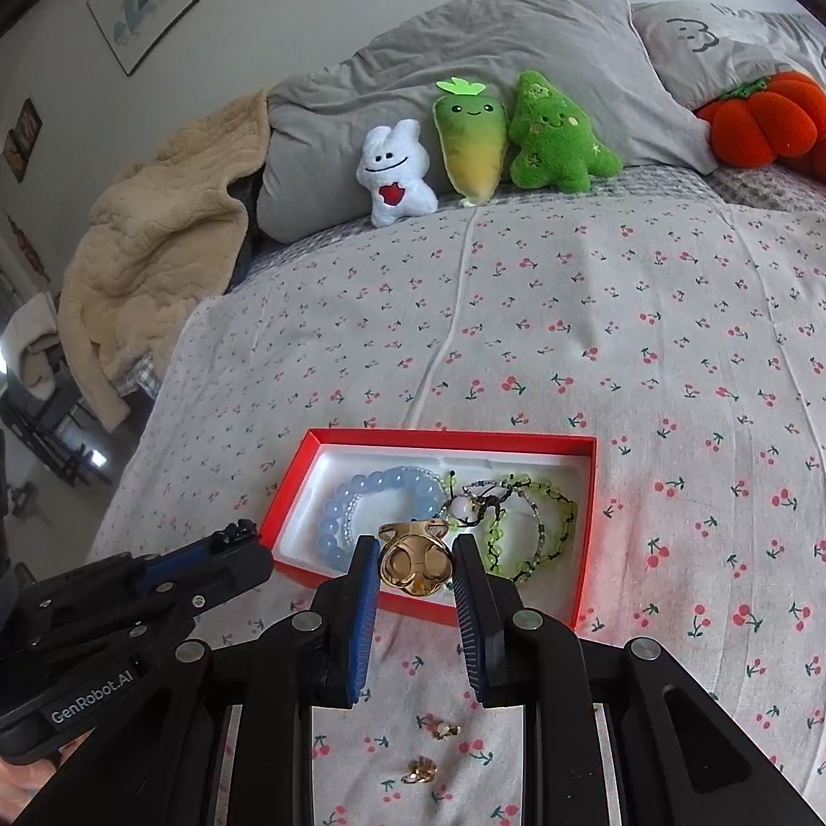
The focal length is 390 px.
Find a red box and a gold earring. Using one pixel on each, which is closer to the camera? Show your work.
Red box: at (578, 558), depth ≈ 15.5 cm
Gold earring: at (416, 561), depth ≈ 12.8 cm
Comparison: 12.8 < 15.5
Answer: gold earring
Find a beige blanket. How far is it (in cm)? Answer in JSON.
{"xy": [162, 242], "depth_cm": 68.0}
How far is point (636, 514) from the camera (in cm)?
19.3
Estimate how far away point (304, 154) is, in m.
0.57
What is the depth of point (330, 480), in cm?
24.3
